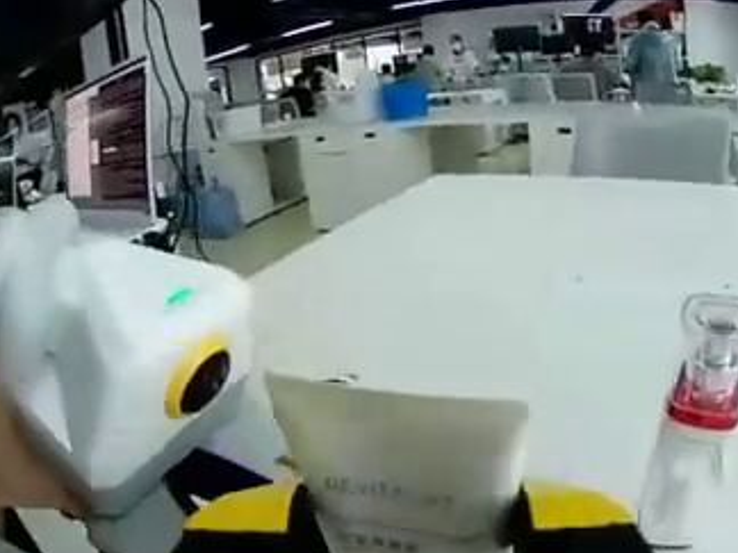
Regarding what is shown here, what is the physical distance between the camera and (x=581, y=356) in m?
0.422

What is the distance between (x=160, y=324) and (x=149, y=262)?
0.027 metres

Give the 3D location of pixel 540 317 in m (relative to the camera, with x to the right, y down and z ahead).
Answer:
(0.189, 0.046, 0.505)

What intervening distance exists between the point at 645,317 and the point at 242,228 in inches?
144.69

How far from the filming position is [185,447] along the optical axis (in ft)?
0.457

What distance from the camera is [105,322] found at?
4.05 inches

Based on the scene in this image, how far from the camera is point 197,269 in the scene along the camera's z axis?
132 mm

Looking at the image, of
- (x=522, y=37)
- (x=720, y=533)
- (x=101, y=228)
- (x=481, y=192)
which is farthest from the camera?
(x=522, y=37)

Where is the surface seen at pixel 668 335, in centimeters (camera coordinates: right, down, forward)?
(30.4, 6.2, 41.9)

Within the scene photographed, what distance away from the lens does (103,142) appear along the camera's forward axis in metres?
0.658

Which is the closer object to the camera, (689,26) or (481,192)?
(481,192)

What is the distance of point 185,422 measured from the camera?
12.8 cm

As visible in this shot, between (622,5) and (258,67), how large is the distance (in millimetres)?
4482

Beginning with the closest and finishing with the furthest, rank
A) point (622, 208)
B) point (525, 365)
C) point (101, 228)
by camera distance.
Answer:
point (525, 365), point (101, 228), point (622, 208)

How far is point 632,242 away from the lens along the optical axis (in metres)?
0.647

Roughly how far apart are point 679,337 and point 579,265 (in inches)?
8.51

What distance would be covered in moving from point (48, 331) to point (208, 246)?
3720 millimetres

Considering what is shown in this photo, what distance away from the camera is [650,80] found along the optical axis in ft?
10.417

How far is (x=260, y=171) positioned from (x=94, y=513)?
403.1cm

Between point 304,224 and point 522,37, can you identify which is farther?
point 522,37

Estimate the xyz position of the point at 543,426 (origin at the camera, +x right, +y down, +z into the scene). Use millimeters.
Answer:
(136, 120, 349)

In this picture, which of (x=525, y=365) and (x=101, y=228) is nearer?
(x=525, y=365)

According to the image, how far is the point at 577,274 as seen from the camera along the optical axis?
1.910 ft
